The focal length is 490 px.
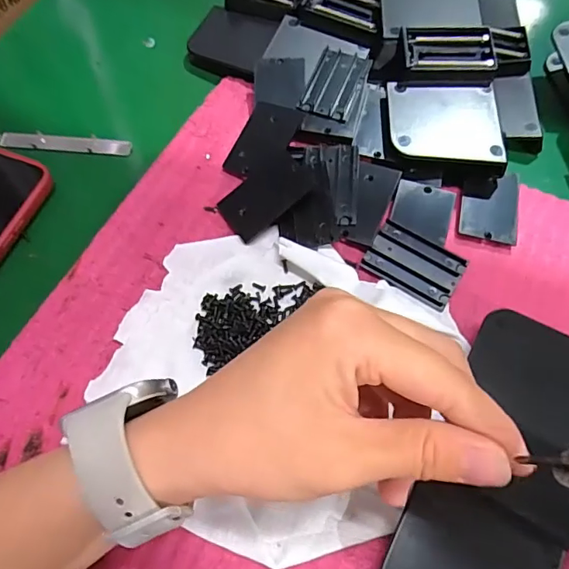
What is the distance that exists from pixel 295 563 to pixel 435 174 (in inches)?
9.23

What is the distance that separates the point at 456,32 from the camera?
33.4 centimetres

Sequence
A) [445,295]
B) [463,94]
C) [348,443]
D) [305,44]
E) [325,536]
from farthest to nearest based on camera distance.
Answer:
[305,44], [463,94], [445,295], [325,536], [348,443]

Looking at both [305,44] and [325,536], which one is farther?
[305,44]

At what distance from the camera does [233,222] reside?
0.30 meters

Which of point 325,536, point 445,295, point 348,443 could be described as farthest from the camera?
point 445,295

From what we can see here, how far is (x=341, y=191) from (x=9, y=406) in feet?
0.72

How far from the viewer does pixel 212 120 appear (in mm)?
346

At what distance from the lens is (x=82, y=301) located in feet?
0.92

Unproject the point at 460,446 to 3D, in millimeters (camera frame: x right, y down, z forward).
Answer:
(59, 54, 164)

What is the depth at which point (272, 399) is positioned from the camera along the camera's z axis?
158 millimetres

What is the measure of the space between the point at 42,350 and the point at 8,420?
3.8 cm

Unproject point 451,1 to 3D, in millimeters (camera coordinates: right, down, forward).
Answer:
(121, -204, 356)

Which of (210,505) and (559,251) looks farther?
(559,251)

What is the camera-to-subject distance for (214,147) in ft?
1.10

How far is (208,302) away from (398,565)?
0.521 feet

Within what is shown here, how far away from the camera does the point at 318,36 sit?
1.180 ft

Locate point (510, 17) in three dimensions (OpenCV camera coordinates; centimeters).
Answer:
(18.0, -21.3, 39.2)

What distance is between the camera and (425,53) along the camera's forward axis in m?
0.33

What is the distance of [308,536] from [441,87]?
0.920ft

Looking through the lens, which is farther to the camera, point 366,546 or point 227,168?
point 227,168

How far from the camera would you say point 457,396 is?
0.16m

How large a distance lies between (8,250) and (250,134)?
0.17 metres
